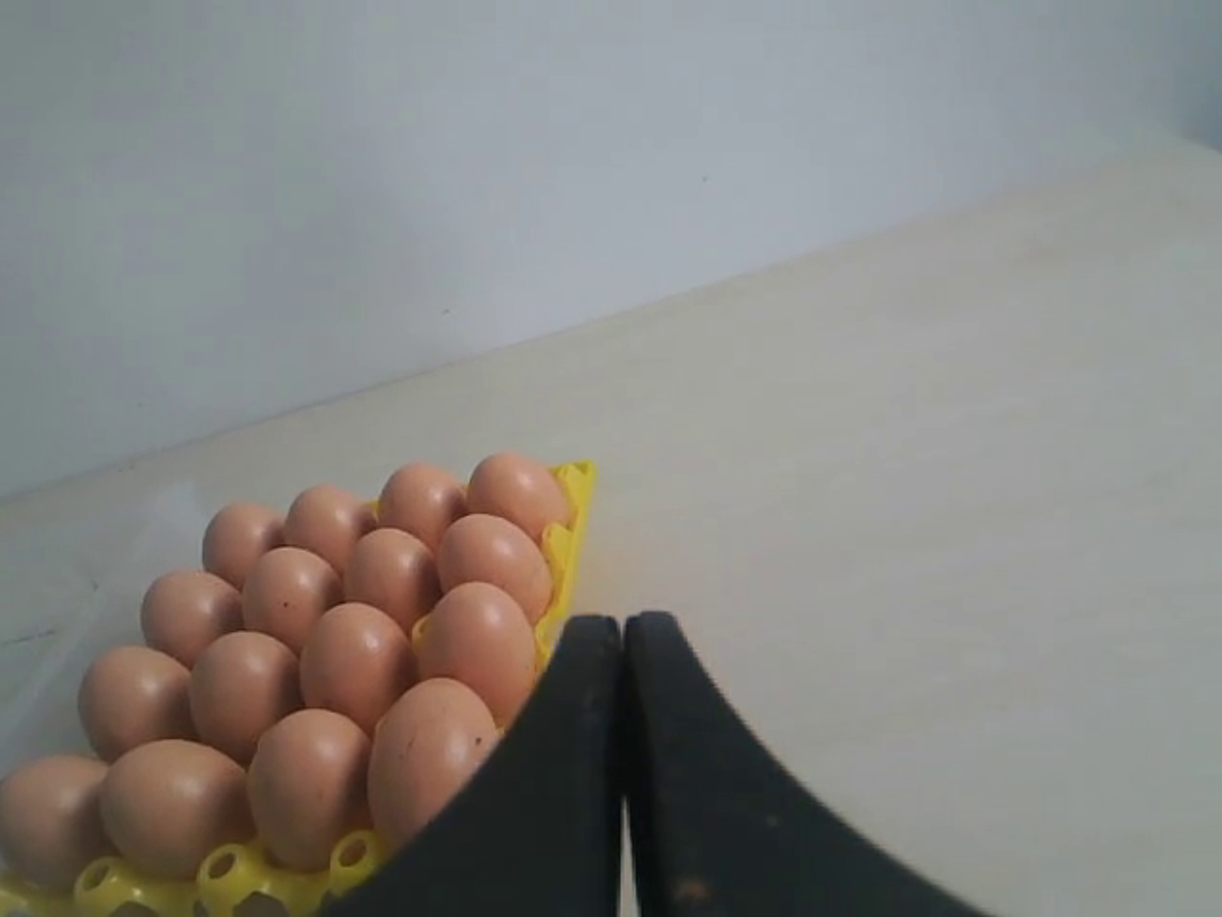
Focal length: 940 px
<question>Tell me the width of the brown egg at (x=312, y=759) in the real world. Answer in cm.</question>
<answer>Approximately 3.9 centimeters</answer>
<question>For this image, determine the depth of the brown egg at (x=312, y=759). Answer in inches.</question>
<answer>Approximately 12.0 inches</answer>
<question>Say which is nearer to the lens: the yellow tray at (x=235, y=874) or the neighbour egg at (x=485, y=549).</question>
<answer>The yellow tray</answer>
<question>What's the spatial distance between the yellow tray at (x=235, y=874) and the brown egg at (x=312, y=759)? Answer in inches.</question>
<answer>Approximately 1.7 inches</answer>
